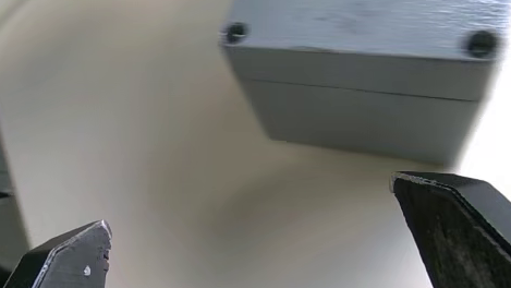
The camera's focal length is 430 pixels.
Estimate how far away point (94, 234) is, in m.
0.099
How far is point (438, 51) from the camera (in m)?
0.098
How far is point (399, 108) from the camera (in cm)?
11.9
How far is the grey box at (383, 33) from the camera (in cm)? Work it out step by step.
True size ≈ 6.9 cm
Endpoints: (232, 11), (499, 50)
Size in the image = sqrt((499 - 232)^2 + (50 - 11)^2) = 270 px
Depth = focal length * true size / size in the image = 430 * 6.9 / 270 = 11.0 cm
